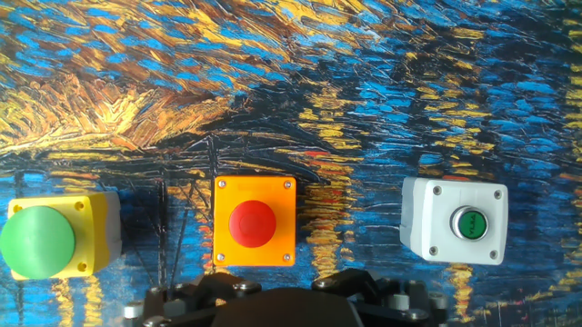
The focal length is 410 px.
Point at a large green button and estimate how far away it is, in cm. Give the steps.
Position in the image: (37, 237)
Edge pixels: (37, 206), (37, 278)
Apparent size = 278 - 206 = 72 px
Physical size ≈ 5.7 cm
Depth = focal length * physical size / apparent size = 410 * 5.7 / 72 = 32.5 cm
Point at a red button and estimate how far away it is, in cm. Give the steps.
Position in the image: (253, 222)
Edge pixels: (229, 224), (275, 224)
Apparent size = 275 - 229 = 46 px
Physical size ≈ 3.8 cm
Depth = focal length * physical size / apparent size = 410 * 3.8 / 46 = 33.9 cm
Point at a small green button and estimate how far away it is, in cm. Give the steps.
Position in the image: (471, 222)
Edge pixels: (458, 225), (486, 225)
Apparent size = 486 - 458 = 28 px
Physical size ≈ 2.4 cm
Depth = focal length * physical size / apparent size = 410 * 2.4 / 28 = 35.1 cm
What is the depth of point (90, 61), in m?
0.430
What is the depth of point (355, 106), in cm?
43.6
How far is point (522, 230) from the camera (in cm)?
43.3
